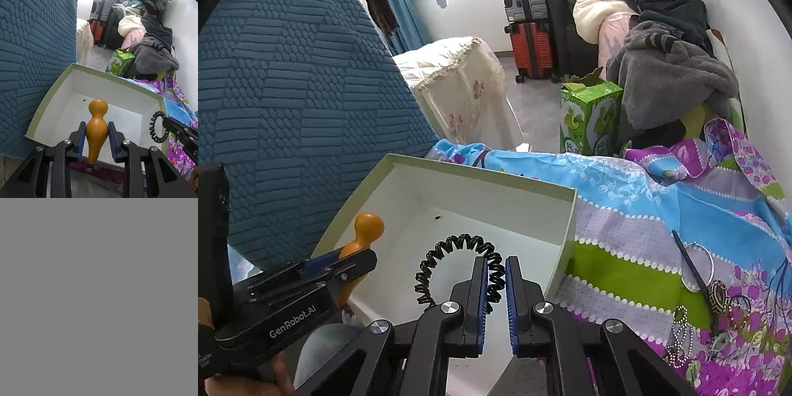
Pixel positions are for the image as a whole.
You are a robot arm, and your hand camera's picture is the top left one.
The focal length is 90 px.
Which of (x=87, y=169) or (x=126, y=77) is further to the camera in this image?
(x=126, y=77)

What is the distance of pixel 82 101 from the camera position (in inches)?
10.64

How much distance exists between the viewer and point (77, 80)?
0.777 feet

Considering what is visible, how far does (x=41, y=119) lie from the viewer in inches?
5.37

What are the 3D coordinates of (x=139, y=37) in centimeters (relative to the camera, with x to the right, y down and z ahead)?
(38.6, -59.0, 69.0)

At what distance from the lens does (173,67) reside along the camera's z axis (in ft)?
1.518

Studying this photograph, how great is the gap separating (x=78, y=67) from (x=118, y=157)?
195 millimetres

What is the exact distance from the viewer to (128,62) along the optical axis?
68.0 centimetres

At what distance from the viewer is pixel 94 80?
0.223 m

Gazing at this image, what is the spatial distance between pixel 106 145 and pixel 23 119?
192 millimetres

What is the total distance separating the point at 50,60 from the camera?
0.166 meters

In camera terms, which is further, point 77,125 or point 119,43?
point 119,43

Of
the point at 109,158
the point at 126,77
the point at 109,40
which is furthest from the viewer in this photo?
the point at 109,40

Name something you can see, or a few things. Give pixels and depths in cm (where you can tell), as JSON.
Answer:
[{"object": "open white box", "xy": [113, 94], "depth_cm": 24.6}, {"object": "black coil hair tie", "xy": [152, 127]}]

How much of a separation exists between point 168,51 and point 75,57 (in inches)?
29.37

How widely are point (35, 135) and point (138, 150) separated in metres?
0.149

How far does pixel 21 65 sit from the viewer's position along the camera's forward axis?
0.296 feet

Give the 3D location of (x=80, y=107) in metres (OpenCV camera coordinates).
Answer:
(-0.052, 0.023, 0.260)
